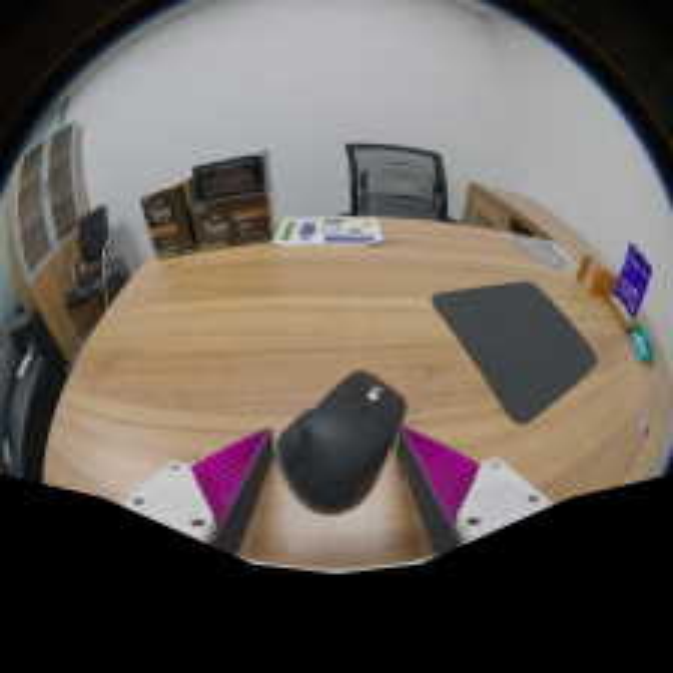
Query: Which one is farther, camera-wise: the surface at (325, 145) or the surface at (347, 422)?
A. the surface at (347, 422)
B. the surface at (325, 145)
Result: B.
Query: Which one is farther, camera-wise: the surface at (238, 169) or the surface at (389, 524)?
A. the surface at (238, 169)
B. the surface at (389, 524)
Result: A.
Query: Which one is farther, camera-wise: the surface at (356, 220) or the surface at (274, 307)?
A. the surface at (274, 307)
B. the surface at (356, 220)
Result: B.
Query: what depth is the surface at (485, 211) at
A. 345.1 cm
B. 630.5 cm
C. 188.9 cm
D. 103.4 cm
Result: D.
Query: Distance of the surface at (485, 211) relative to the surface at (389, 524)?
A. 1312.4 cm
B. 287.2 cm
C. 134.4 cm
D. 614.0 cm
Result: C.
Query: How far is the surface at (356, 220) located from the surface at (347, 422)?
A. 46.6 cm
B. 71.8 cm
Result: A.
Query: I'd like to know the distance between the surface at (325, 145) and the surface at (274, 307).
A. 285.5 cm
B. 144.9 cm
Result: B.
